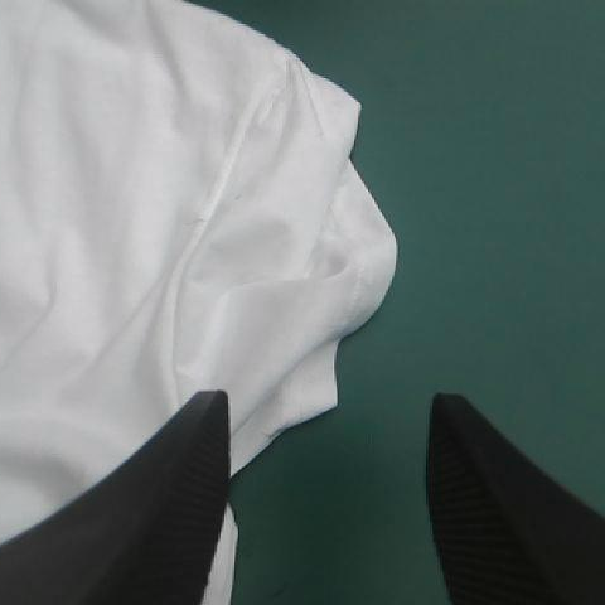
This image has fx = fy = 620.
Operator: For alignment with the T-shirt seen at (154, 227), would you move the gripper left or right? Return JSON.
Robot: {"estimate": "left"}
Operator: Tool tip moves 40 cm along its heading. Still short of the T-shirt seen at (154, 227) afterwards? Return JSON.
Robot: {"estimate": false}
